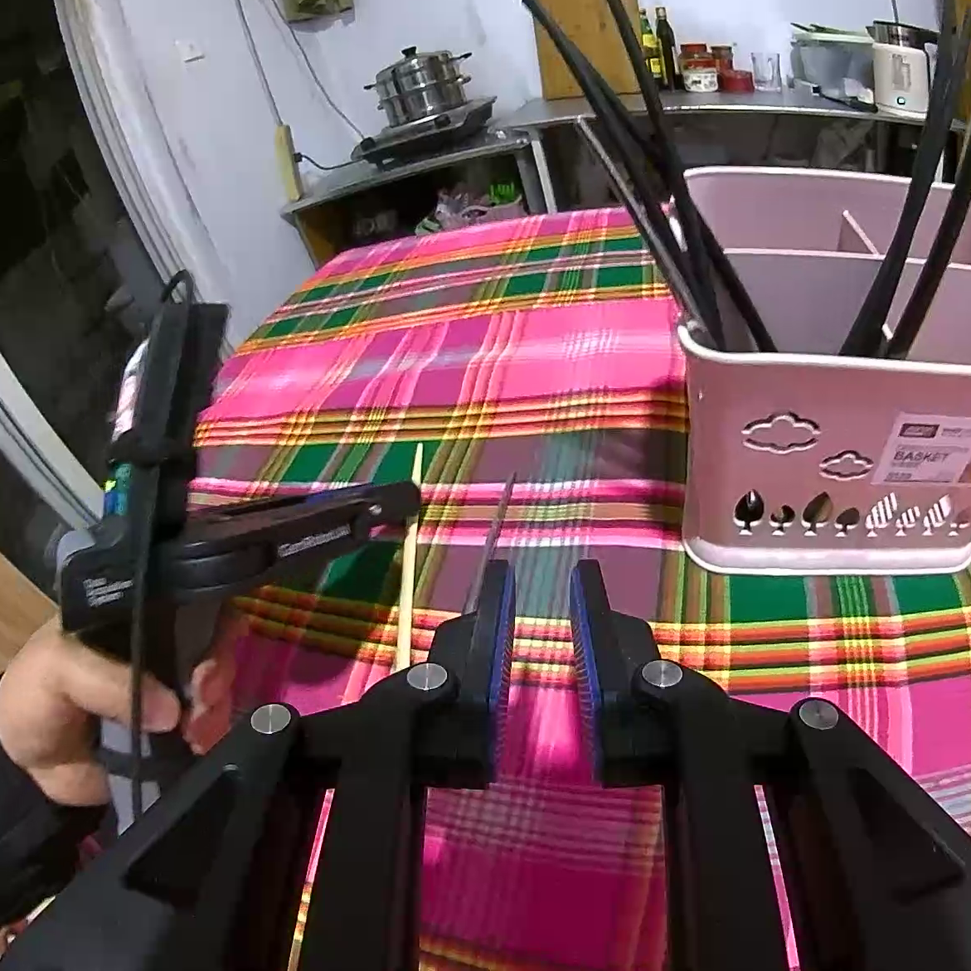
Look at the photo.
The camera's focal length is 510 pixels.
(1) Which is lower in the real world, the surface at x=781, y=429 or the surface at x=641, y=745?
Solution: The surface at x=781, y=429
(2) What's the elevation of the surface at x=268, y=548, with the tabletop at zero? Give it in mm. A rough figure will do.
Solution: 92 mm
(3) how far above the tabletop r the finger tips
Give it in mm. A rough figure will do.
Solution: 82 mm
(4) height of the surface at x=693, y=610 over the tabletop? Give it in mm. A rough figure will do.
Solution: 0 mm
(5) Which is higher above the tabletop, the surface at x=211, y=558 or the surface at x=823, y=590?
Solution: The surface at x=211, y=558
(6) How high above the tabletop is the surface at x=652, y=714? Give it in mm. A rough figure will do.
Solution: 113 mm
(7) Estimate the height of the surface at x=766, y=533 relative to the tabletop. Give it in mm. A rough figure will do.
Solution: 21 mm
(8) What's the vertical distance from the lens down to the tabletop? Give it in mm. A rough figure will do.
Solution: 198 mm
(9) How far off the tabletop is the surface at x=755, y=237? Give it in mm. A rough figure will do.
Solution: 105 mm
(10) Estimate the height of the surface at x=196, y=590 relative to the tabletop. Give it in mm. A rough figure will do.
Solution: 102 mm
